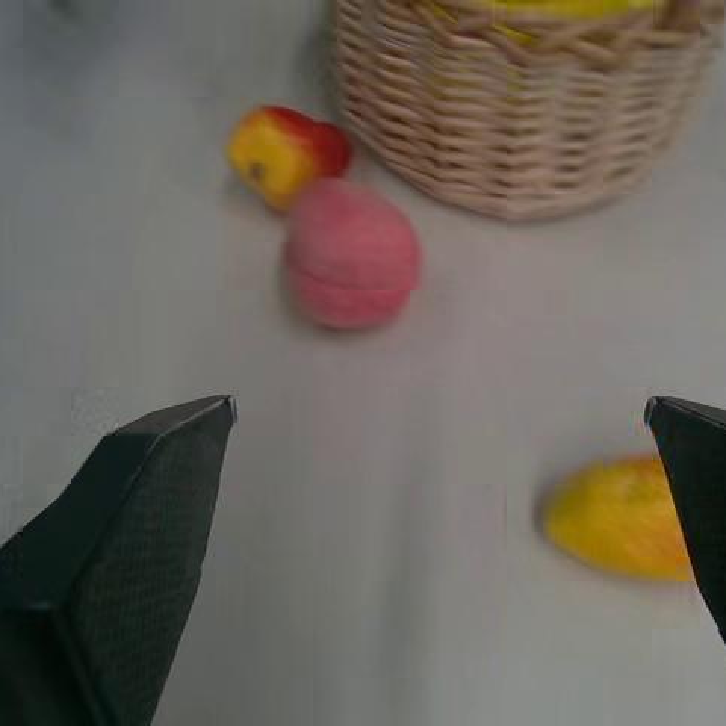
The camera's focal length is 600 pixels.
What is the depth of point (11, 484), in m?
0.236
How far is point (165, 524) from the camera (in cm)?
7.3
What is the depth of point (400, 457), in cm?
24.6
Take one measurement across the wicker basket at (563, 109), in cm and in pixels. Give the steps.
True span ≈ 17.2 cm
Edges: (344, 109), (688, 109)
Span in the image = 688 − 344 = 344 px
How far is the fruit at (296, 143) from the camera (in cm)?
29.1
